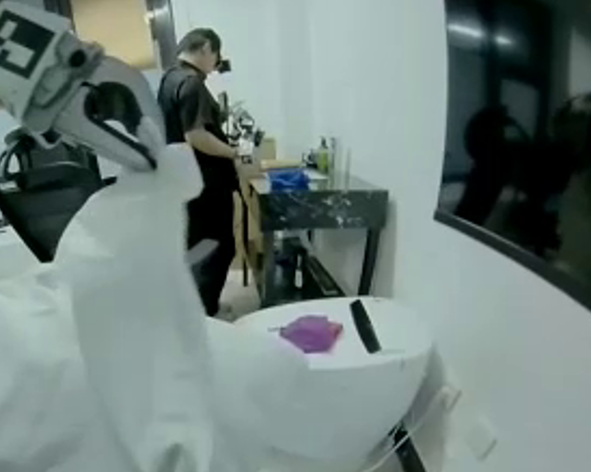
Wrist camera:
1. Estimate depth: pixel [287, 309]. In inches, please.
In camera coordinates, pixel [287, 309] has a depth of 47.2 in.
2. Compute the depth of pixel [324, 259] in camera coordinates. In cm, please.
Pixel [324, 259] is at a depth of 195.7 cm.
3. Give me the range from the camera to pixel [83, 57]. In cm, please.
The camera is separated from pixel [83, 57] by 25.2 cm.
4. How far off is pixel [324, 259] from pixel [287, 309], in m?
The distance separating pixel [287, 309] and pixel [324, 259] is roughly 0.791 m.
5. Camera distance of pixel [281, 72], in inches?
In this image, the depth of pixel [281, 72] is roughly 84.2 in.
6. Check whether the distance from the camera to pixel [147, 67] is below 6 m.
Yes
